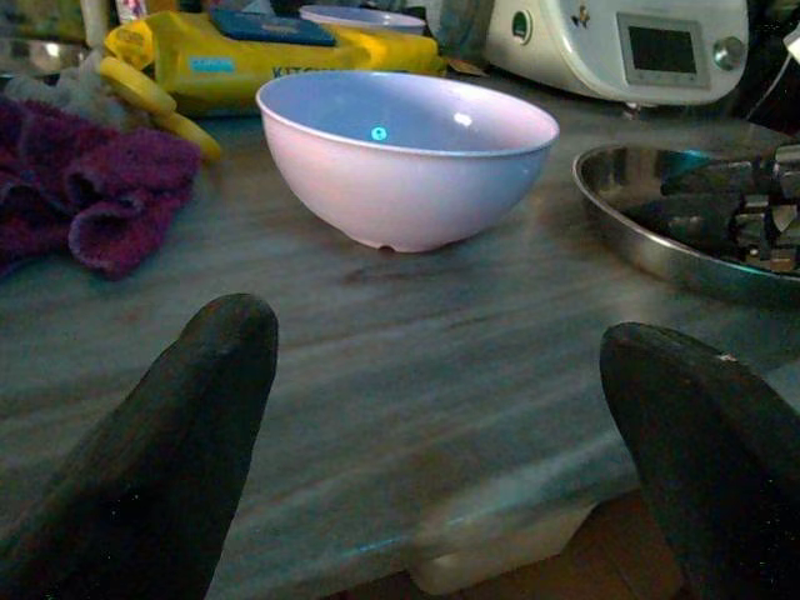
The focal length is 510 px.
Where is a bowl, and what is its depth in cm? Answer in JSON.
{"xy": [413, 163], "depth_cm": 18.1}
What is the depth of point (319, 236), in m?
0.25
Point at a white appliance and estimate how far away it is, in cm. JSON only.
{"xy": [626, 50], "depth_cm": 54.3}
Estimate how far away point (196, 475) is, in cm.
6.6
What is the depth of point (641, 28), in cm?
55.4
